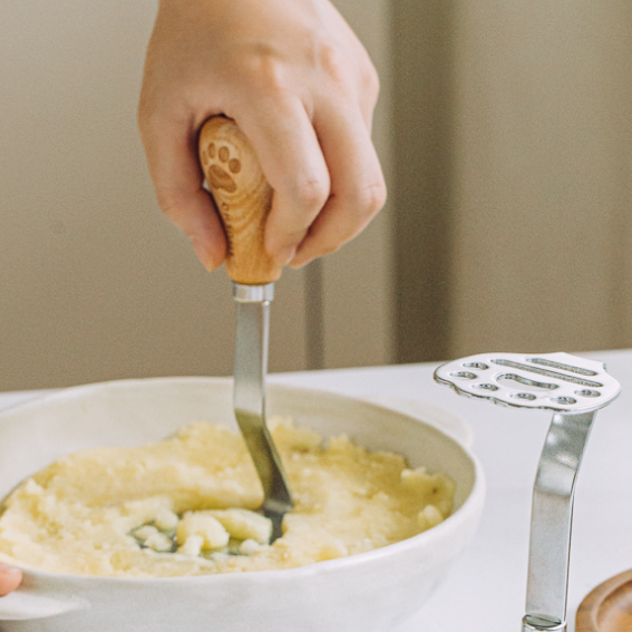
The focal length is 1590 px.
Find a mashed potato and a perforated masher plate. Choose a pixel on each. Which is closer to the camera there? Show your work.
Mashed potato: pixel (211, 507), depth ~ 67.5 cm
Perforated masher plate: pixel (533, 380), depth ~ 45.5 cm
Compare the depths: 45.5 < 67.5
Closer: perforated masher plate
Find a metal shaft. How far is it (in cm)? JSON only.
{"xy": [255, 399], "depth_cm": 66.2}
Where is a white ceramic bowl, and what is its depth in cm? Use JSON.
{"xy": [221, 601], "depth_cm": 52.6}
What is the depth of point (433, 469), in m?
0.681
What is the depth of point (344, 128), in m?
0.642
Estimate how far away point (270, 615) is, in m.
0.534
